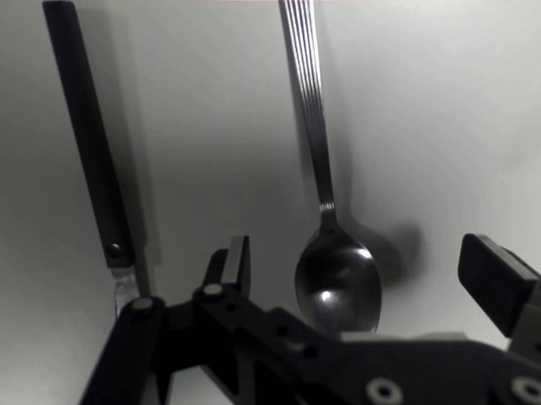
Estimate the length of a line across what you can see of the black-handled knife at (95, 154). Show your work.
Physical size ≈ 1.2 cm
Endpoints: (81, 158), (109, 151)
Apparent size = √((109 - 81)² + (158 - 151)²) = 29 px
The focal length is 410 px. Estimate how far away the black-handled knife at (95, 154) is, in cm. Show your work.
Depth = focal length · physical size / apparent size = 410 · 1.2 / 29 = 17.0 cm
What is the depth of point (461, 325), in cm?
22.1
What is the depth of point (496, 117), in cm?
17.9
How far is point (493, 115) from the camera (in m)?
0.18
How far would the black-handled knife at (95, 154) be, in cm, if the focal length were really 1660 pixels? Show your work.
Depth = focal length · physical size / apparent size = 1660 · 1.2 / 29 = 68.7 cm
